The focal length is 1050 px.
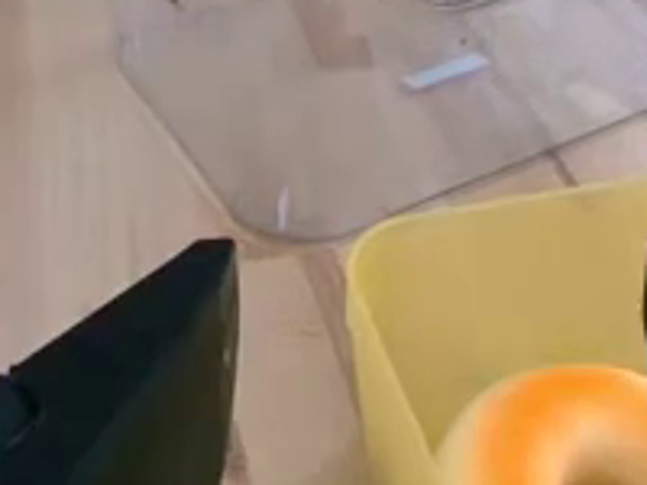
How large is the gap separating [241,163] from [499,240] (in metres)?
0.126

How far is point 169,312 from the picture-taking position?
0.289 feet

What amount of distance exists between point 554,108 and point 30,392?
1.086ft

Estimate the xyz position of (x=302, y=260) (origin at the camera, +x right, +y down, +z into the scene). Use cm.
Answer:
(-0.6, 0.5, 34.4)

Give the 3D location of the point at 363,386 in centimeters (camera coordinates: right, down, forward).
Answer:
(1.0, 3.5, 26.4)

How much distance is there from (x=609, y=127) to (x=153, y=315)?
34.1 cm

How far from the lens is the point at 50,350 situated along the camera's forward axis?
8.2 centimetres

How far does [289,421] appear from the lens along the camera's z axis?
298 mm

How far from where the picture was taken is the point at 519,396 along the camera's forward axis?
26.7 centimetres

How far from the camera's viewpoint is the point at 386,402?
243 mm

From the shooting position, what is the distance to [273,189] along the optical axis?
0.362 m

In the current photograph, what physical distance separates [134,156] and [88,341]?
30.4 centimetres

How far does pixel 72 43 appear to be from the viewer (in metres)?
0.432

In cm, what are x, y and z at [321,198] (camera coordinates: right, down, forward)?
(0.0, -1.6, 36.0)

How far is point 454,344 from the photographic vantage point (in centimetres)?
28.3

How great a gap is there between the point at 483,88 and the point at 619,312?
100 mm

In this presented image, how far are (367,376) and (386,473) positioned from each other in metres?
0.026

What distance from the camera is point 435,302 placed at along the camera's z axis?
0.273 meters
